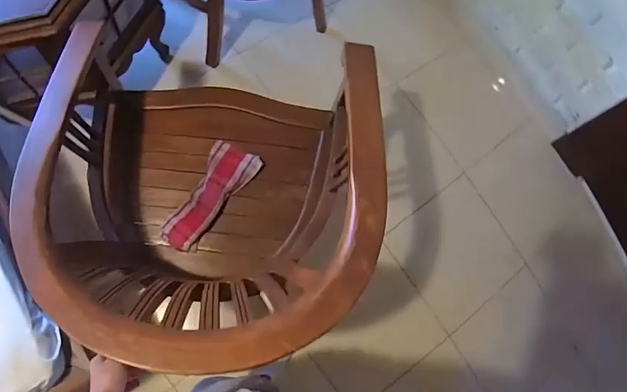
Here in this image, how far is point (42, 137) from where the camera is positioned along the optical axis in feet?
2.096

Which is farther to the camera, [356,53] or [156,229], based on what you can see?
[156,229]

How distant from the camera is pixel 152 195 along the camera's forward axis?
0.975 m

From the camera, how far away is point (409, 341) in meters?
1.349

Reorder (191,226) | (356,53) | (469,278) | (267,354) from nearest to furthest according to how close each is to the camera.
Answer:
(267,354), (356,53), (191,226), (469,278)

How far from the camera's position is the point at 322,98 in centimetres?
153.3

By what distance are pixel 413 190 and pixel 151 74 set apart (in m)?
0.909

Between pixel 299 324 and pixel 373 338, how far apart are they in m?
0.833

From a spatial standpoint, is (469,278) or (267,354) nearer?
(267,354)

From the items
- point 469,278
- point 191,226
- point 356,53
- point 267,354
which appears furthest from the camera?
point 469,278

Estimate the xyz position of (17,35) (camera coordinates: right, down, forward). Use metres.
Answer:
(-0.614, -0.354, 0.789)

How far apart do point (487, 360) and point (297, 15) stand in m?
1.355

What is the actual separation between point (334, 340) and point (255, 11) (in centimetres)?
113.6

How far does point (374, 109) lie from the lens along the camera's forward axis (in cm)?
76.7

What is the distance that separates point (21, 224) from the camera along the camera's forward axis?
0.579 metres

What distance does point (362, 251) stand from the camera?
2.127 ft

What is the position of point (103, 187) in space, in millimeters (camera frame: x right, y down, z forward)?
(-430, -21, 882)

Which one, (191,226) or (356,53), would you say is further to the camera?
(191,226)

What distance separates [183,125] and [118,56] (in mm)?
299

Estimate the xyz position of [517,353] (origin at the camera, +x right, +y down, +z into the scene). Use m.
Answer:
(0.680, 0.501, 1.352)

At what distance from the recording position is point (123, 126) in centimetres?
94.3

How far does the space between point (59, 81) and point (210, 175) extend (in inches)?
15.52

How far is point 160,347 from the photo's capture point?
540mm
